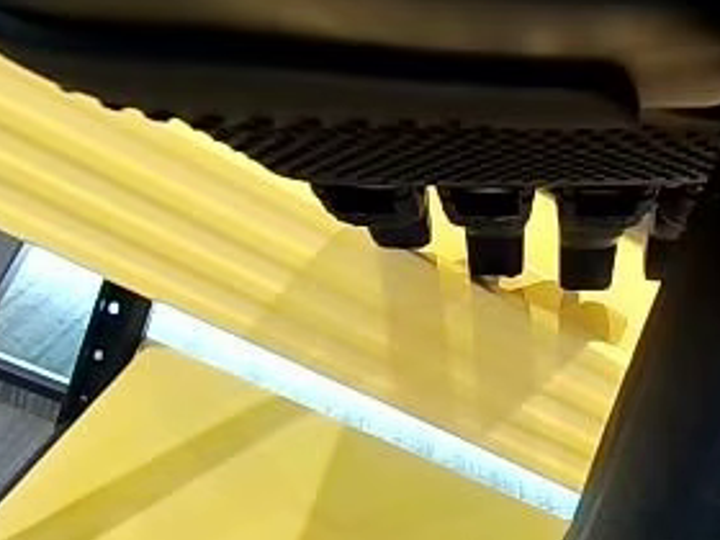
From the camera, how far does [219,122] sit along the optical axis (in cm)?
7.7

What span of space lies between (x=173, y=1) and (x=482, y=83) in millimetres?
26

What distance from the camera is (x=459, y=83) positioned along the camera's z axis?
6.5 centimetres

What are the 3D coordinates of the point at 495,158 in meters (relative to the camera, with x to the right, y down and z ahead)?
(0.013, -0.011, 0.075)

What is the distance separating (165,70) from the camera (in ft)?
0.235

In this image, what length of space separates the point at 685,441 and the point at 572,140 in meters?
0.029

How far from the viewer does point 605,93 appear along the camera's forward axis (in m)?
0.062

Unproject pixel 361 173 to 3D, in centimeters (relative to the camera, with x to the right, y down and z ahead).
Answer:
(0.0, -1.0, 8.6)

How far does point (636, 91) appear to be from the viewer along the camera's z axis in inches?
2.40

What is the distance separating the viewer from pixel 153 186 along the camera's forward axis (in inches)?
6.95

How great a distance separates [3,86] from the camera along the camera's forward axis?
0.583ft

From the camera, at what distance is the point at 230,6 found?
0.069 meters

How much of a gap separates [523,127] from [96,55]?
0.118 ft

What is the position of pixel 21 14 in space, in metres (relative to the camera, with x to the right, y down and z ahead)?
(-0.028, -0.022, 0.079)

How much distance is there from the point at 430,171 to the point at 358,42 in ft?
0.059

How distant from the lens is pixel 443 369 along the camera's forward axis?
0.177m
